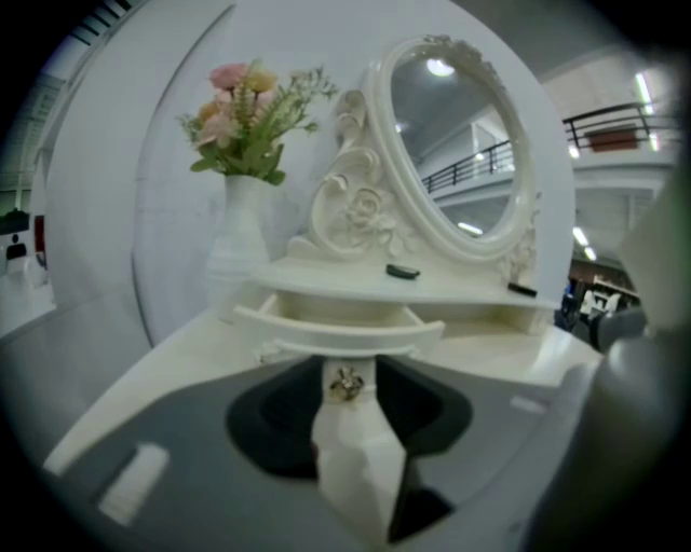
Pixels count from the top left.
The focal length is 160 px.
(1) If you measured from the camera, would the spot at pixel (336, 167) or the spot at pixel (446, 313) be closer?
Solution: The spot at pixel (336, 167)
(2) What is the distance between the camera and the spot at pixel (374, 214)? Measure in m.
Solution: ~0.241 metres
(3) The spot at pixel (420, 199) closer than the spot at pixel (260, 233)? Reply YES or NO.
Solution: NO
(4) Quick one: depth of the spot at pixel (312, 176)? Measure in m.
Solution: ~0.265 metres
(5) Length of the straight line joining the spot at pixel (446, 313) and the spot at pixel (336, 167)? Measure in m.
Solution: ~0.348 metres
